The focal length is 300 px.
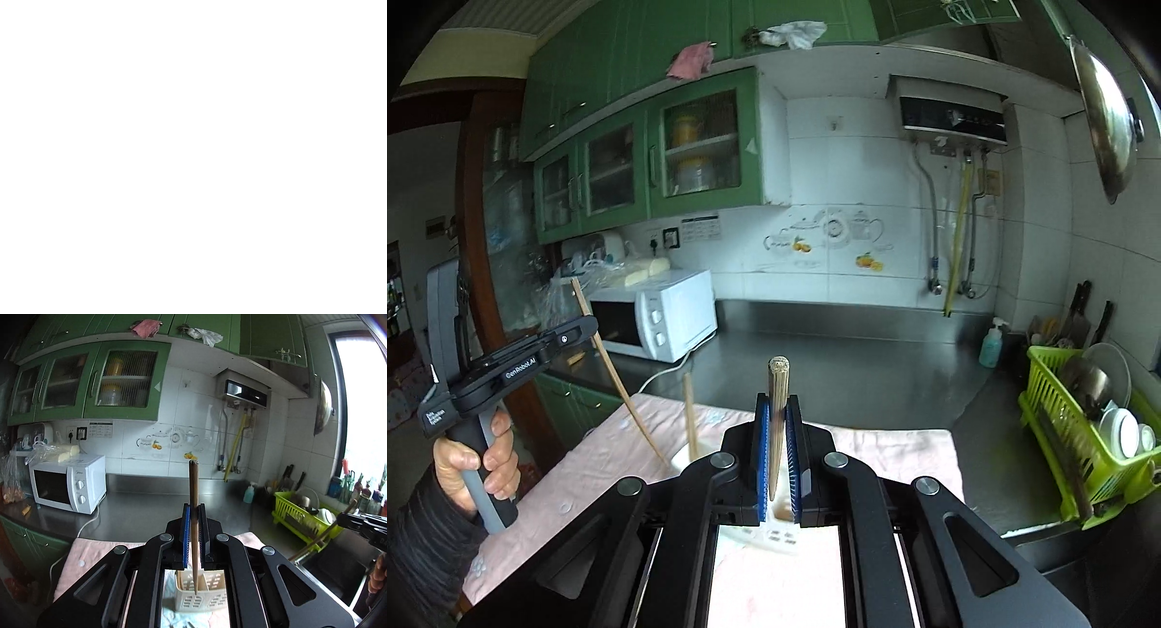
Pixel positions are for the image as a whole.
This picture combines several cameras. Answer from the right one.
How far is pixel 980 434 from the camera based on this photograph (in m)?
0.529

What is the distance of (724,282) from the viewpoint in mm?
1173

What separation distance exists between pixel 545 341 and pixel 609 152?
96.3 cm

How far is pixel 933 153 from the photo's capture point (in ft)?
2.521

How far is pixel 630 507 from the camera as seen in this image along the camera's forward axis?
0.056 meters

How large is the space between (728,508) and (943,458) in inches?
22.38

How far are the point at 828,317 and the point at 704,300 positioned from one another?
1.500 ft

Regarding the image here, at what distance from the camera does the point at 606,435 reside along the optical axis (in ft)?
1.918

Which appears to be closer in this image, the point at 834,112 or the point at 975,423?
the point at 975,423

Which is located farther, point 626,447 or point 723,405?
point 723,405

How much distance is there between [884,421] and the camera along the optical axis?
0.631m

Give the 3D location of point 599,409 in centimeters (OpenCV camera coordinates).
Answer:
(-60.1, 28.0, 88.1)

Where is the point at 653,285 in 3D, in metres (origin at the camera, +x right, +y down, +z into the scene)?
(-0.390, -0.141, 0.915)

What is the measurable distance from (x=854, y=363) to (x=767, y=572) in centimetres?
68.0

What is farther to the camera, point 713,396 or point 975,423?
point 713,396

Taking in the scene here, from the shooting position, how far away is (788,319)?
1130 mm

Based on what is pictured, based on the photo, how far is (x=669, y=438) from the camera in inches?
23.19

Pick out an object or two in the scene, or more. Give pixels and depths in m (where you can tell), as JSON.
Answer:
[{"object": "pale bamboo chopstick", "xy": [777, 387], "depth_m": 0.107}, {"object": "soap bottle", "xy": [991, 346], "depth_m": 0.770}, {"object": "steel counter", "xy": [847, 357], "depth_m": 0.933}, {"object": "green dish rack", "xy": [1084, 449]}, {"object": "pink cloth", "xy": [884, 449], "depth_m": 0.525}]
